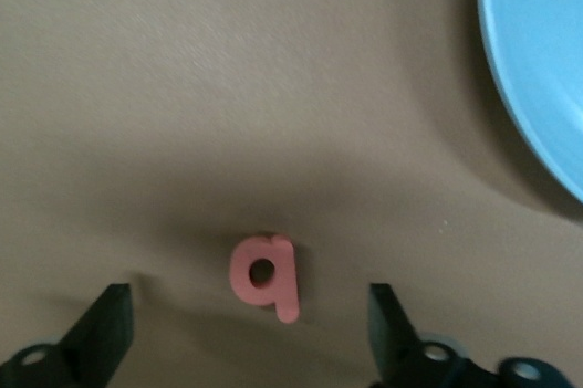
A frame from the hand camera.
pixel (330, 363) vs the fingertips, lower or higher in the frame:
Lower
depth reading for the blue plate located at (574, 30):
0.17 m
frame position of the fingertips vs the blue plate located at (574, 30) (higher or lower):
Lower
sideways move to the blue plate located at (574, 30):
Right: 0.13 m
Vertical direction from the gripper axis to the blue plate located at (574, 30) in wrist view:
Up
